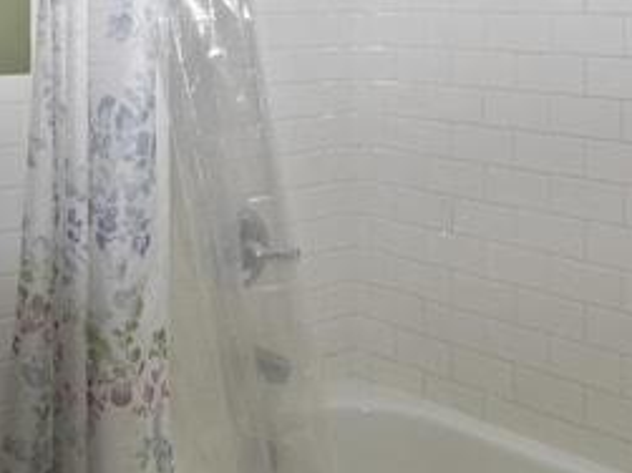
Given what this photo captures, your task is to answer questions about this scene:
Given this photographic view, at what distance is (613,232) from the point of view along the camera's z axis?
222 centimetres

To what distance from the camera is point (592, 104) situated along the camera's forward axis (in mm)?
2213

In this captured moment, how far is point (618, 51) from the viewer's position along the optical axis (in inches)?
85.1

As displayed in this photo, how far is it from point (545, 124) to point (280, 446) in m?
0.89

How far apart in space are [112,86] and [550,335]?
113cm

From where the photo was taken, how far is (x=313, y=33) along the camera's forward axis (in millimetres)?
2525

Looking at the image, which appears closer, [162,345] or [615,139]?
[162,345]

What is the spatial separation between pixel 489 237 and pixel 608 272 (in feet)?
0.93

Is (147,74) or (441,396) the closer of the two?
(147,74)

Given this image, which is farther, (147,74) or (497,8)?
(497,8)

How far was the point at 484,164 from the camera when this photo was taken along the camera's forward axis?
242 cm

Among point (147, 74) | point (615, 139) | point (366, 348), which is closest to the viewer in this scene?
point (147, 74)

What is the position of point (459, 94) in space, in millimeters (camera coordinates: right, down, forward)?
(313, -317, 2445)

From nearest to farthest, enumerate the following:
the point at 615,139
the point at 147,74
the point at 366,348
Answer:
the point at 147,74 → the point at 615,139 → the point at 366,348

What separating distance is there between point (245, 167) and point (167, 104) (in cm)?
17

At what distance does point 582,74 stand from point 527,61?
13cm

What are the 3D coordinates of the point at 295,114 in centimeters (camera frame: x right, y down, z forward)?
(-5, -28, 251)

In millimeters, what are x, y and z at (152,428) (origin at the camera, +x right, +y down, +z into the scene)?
(-264, 307, 1764)

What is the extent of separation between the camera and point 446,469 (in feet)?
8.12

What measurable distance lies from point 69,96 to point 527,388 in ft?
3.95

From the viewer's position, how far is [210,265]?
1817mm

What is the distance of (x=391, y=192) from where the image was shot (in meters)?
2.61

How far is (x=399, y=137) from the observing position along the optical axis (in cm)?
258
